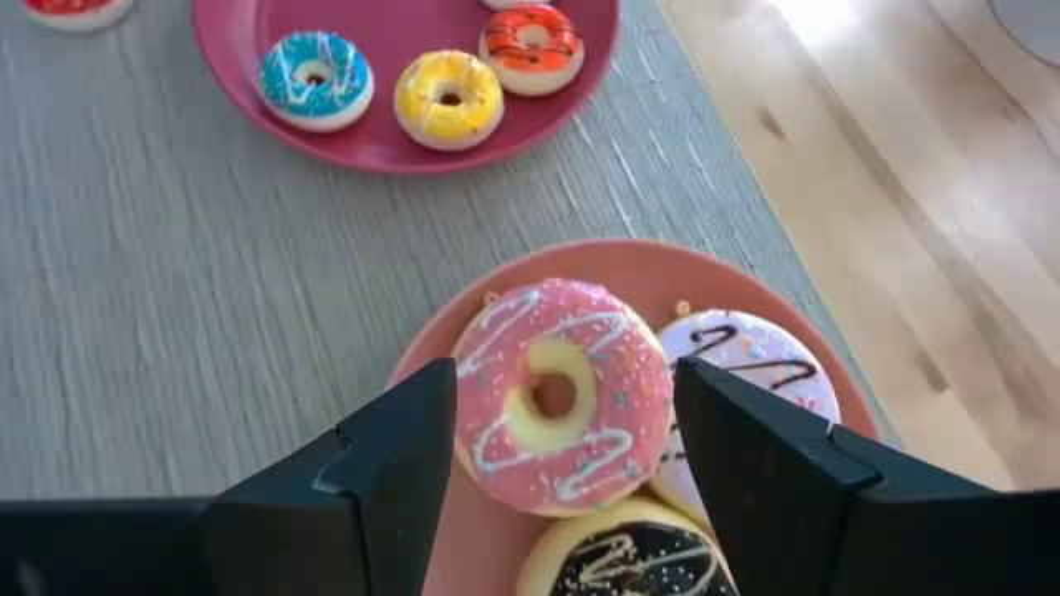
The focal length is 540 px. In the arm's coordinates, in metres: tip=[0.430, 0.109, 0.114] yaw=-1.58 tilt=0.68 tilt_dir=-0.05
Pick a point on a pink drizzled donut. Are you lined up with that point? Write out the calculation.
Pink drizzled donut: at (555, 398)
Where the gripper would land, going straight down: (548, 426)
Offset right in the picture ≈ 0.002 m
Offset up in the picture ≈ 0.010 m
Picture right, in the arm's axes = (cos(yaw), sin(yaw)) = (cos(-1.58), sin(-1.58)) = (-0.009, -1.000)
Picture up, in the arm's axes = (-sin(yaw), cos(yaw)) = (1.000, -0.009)
Move = offset right × picture right + offset up × picture up = 0.002 × (-0.009, -1.000) + 0.010 × (1.000, -0.009) = (0.010, -0.002) m
Goal = tip + move = (0.430, 0.109) + (0.010, -0.002) = (0.440, 0.107) m
Length of the move = √(0.010² + (-0.002)²) = 0.010 m
Lined up (within 0.02 m)? 0.010 < 0.02, so yes
